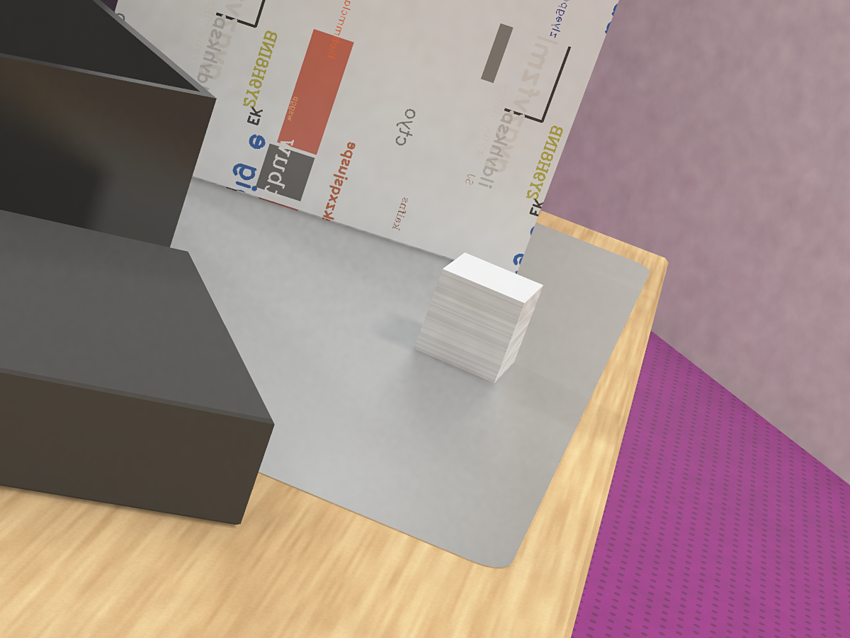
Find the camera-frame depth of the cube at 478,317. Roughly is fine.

622 millimetres.

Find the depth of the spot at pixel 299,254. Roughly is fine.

685 millimetres.

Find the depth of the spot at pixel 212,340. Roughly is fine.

491 millimetres.

